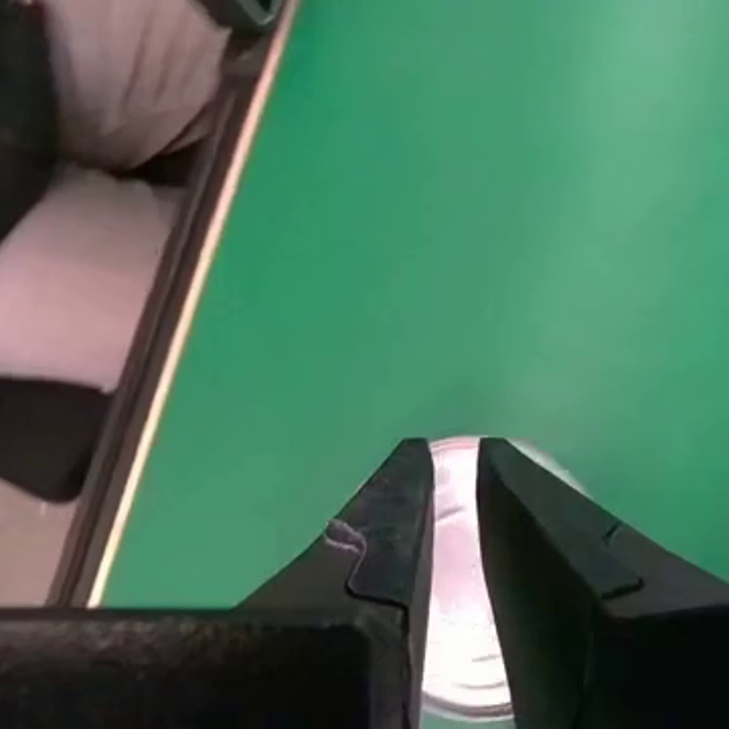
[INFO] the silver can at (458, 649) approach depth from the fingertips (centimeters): 6.6
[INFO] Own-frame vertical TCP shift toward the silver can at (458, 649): down
